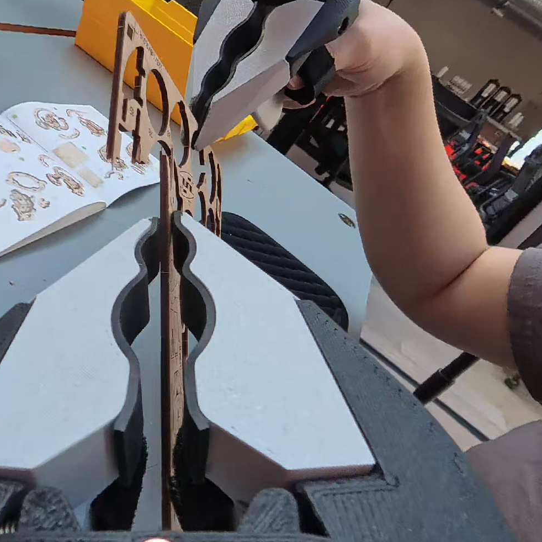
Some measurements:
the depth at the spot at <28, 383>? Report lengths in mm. 70
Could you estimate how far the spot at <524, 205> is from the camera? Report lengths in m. 0.814
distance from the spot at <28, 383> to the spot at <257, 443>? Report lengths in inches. 1.6
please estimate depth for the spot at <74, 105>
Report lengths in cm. 47.7
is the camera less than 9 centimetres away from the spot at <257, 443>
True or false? True.
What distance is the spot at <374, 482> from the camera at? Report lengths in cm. 6.8
